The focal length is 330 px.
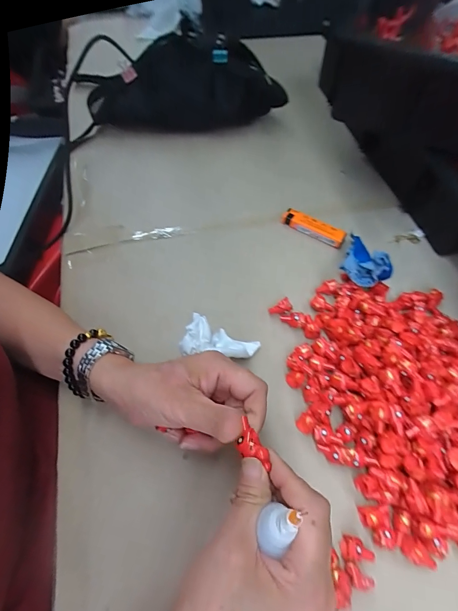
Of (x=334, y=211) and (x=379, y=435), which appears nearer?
(x=379, y=435)

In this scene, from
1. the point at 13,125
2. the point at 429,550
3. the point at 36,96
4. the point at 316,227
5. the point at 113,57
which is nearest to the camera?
the point at 429,550

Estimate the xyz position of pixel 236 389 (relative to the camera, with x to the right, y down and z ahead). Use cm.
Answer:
(0.6, 6.3, 25.1)

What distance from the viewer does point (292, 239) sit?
427 millimetres

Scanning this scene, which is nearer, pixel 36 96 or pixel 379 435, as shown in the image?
pixel 379 435

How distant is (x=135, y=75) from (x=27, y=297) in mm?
346

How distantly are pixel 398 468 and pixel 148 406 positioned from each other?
220 millimetres

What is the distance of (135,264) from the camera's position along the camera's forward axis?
414 millimetres

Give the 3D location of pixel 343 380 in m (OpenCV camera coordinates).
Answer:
(0.109, 0.071, 0.318)

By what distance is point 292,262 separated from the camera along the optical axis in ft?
1.435

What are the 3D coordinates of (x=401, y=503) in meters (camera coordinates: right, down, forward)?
(0.144, 0.166, 0.280)

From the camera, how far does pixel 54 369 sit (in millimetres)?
309

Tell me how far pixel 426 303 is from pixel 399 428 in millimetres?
160

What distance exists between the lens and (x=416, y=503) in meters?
0.271

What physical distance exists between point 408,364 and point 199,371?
0.195 metres

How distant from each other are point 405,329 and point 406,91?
0.881 feet

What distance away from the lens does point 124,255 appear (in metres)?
0.415

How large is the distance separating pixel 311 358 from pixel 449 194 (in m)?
0.287

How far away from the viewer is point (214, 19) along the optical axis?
0.584 meters

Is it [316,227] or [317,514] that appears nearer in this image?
[317,514]

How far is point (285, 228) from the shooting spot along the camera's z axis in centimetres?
42.8

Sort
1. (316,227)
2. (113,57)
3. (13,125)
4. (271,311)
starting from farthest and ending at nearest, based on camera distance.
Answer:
(13,125)
(113,57)
(316,227)
(271,311)

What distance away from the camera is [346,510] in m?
0.285
